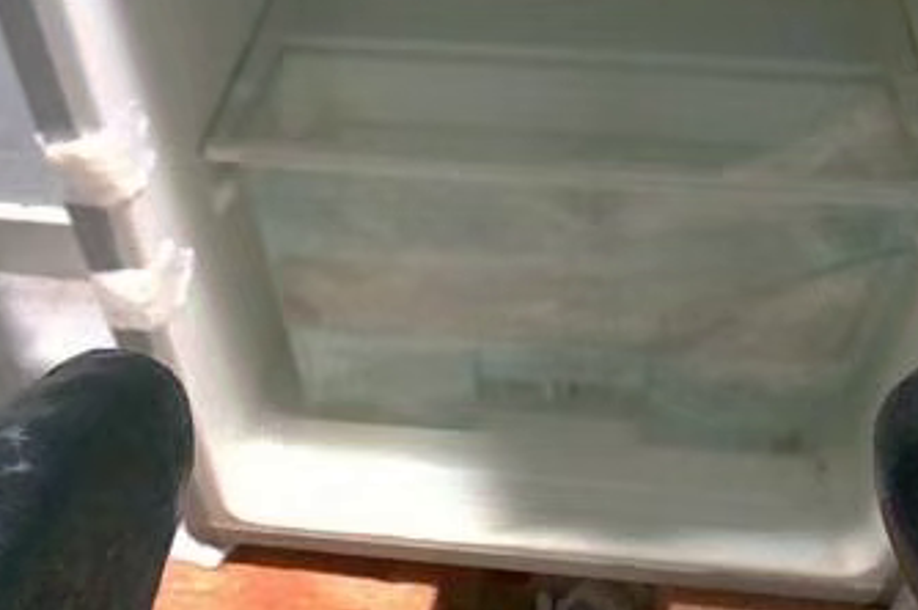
So how long's the crisper drawer (centimeters)?
35 cm
From the camera, how far is the crisper drawer (centimeters)?
63 cm
